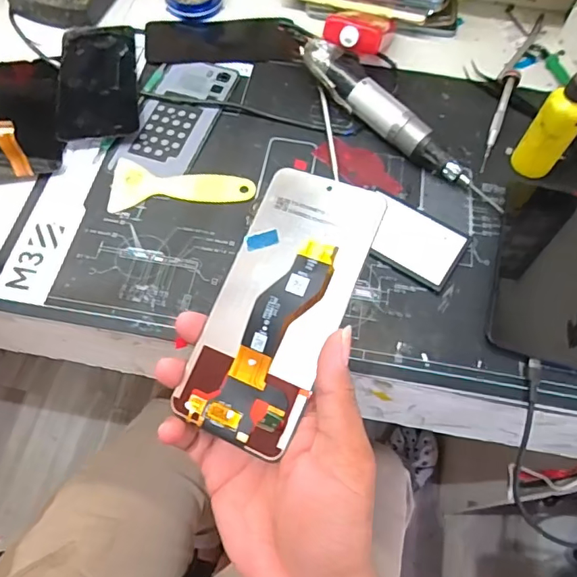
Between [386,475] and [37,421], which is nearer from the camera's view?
[386,475]

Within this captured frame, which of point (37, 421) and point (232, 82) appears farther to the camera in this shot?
point (37, 421)

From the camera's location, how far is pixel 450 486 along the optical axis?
1035 mm

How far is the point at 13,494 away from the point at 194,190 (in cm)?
92.1

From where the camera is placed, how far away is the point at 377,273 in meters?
0.402

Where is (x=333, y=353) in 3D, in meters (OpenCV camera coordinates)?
(0.023, 0.033, 0.251)

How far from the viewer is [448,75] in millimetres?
500

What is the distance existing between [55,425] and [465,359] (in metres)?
0.980

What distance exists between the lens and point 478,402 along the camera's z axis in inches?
15.12

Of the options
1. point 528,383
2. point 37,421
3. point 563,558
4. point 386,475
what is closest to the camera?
point 528,383

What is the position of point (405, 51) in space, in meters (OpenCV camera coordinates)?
(0.123, -0.249, 0.514)

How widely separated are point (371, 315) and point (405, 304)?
29mm

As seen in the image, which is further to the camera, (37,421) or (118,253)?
(37,421)

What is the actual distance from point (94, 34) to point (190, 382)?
419 millimetres

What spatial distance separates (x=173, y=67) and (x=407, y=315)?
34.3cm

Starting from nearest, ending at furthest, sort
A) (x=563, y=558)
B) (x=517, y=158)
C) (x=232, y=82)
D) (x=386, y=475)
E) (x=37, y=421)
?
(x=517, y=158)
(x=232, y=82)
(x=386, y=475)
(x=563, y=558)
(x=37, y=421)

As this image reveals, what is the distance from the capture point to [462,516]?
102.8cm

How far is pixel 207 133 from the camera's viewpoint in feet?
1.514

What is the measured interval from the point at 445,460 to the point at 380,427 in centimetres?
15.0

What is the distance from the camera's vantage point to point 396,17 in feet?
1.700

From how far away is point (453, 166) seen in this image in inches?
16.86

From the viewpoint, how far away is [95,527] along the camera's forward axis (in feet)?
1.545

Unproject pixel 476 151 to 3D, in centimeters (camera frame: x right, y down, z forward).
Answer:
(17.7, -12.9, 46.1)
